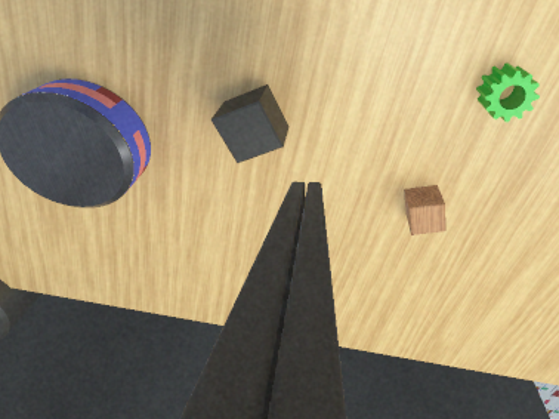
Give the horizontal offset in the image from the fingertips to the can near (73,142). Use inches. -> left 6.1
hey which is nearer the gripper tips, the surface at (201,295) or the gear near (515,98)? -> gear near (515,98)
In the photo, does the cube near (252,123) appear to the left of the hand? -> yes
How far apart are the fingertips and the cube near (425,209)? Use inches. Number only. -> 6.1
